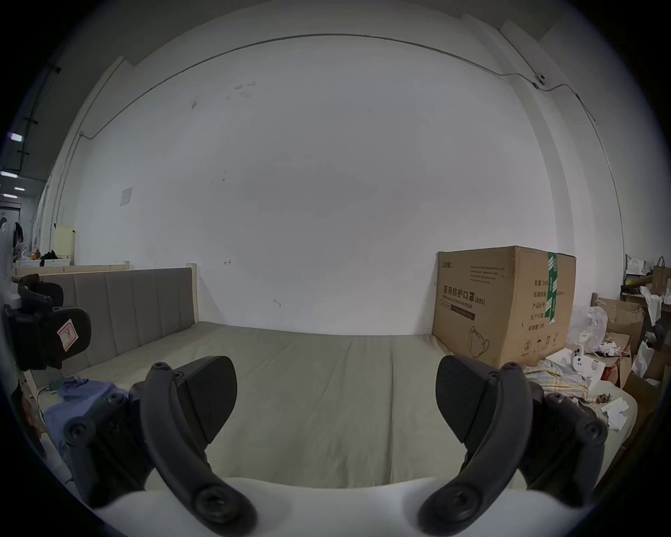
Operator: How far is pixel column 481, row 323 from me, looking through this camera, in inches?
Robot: Somewhere near 24.7 in.
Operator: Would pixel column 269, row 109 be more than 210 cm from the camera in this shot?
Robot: No.
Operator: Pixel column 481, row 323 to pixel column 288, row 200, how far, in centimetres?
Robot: It comes to 113.3 cm.
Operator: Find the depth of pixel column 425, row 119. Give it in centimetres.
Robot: Depth: 102.4 cm.
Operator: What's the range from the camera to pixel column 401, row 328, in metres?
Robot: 1.088 m from the camera.
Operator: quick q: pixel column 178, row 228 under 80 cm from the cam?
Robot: No.
